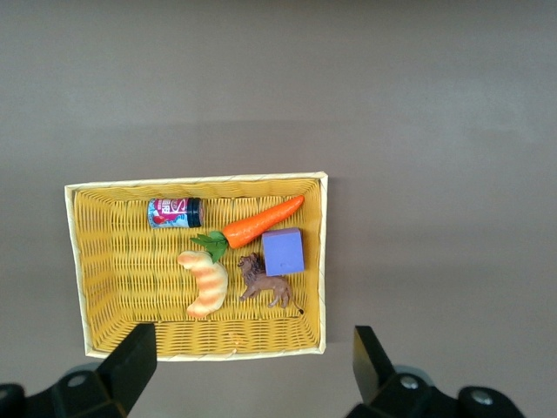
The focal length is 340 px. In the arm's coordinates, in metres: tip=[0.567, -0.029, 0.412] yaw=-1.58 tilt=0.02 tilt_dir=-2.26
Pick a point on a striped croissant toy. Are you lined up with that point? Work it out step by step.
Striped croissant toy: pixel (211, 276)
Spot straight below the gripper: (268, 217)
Offset right in the image ≈ -0.092 m
Offset up in the image ≈ -0.094 m
Image right, in the arm's axes = (cos(yaw), sin(yaw)) = (cos(-1.58), sin(-1.58)) = (-0.009, -1.000)
Image up, in the arm's axes = (-sin(yaw), cos(yaw)) = (1.000, -0.009)
Move = offset right × image right + offset up × image up = -0.092 × (-0.009, -1.000) + (-0.094) × (1.000, -0.009) = (-0.093, 0.093) m
Goal = tip + move = (0.567, -0.029) + (-0.093, 0.093) = (0.474, 0.064) m
Distance to move = √((-0.093)² + 0.093²) = 0.132 m
Lined up (within 0.02 m)? 0.132 ≥ 0.02, so no
